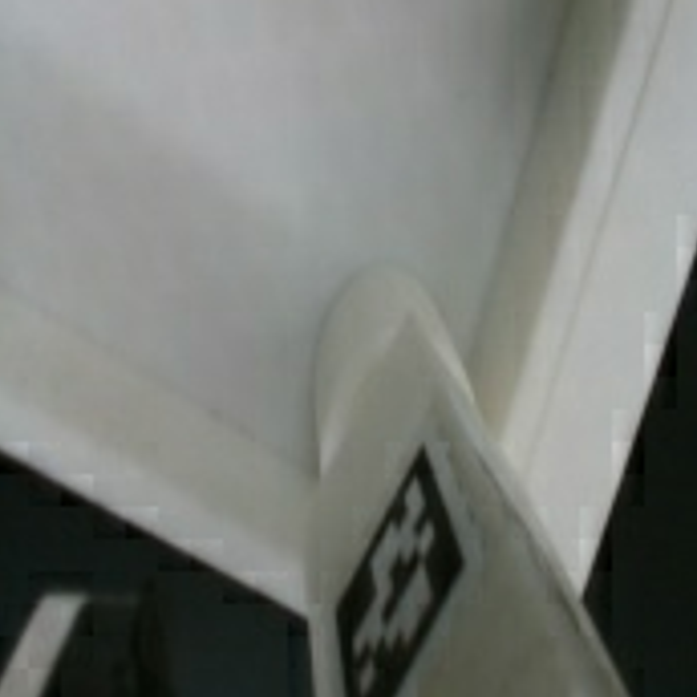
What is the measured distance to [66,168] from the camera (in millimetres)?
140

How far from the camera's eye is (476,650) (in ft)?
0.226

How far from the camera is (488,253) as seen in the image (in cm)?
15.2

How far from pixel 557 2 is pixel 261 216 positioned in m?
0.073

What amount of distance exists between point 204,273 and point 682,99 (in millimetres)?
104

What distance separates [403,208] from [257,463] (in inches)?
1.89

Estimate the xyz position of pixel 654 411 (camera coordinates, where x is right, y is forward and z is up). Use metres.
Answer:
(0.082, 0.168, -0.010)

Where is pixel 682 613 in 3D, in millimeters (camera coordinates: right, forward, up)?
(97, 182, -43)

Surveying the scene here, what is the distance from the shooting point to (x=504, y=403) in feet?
0.448

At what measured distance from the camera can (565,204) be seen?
5.03 inches

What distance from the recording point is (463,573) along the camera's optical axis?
0.075 meters

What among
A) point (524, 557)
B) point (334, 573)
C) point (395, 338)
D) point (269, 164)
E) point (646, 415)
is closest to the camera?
point (524, 557)

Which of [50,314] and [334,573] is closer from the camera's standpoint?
[334,573]

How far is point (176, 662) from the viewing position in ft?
0.551

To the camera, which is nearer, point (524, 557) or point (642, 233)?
point (524, 557)

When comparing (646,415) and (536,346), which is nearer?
(536,346)

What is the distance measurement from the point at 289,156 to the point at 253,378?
31 mm

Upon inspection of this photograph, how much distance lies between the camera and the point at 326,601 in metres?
0.098

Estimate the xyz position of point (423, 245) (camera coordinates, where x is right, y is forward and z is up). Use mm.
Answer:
(18, 151, 14)

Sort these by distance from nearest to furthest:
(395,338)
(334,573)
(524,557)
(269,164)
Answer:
(524,557)
(334,573)
(395,338)
(269,164)

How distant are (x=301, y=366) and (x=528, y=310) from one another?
0.054m

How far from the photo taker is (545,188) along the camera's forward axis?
13.7 cm
